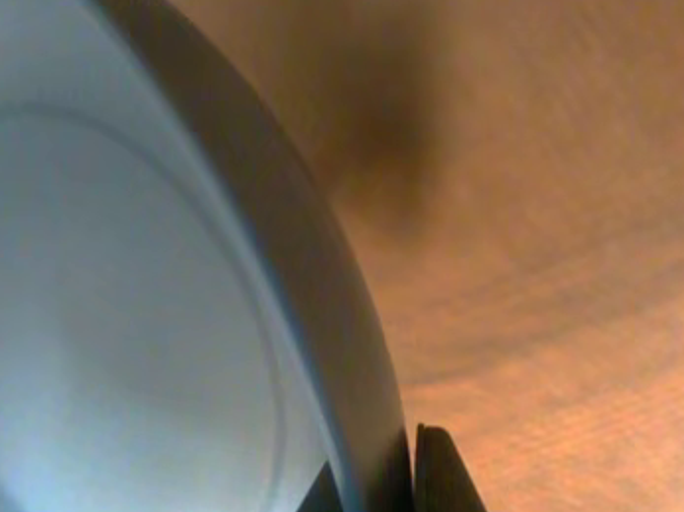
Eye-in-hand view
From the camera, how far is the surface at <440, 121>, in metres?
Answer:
roughly 0.216 m
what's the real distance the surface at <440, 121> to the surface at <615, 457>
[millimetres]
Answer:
roughly 122 mm
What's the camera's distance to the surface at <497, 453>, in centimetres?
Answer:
roughly 21.2 cm
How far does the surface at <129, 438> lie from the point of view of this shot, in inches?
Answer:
roughly 5.6 in
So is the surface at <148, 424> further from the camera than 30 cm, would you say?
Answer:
no
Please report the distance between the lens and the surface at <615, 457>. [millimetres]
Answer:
roughly 195 mm
